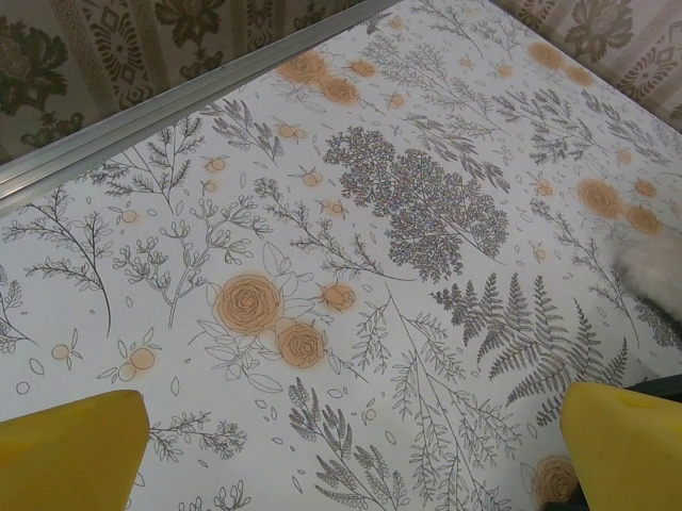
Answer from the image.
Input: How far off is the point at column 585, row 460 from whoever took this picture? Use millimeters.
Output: 86 millimetres.
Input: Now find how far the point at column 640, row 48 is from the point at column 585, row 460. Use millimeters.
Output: They're about 503 millimetres apart.
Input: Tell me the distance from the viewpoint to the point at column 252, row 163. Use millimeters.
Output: Maybe 301 millimetres.
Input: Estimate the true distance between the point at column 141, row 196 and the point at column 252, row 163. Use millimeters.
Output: About 78 millimetres, straight-line.
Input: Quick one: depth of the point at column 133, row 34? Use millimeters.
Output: Roughly 322 millimetres.
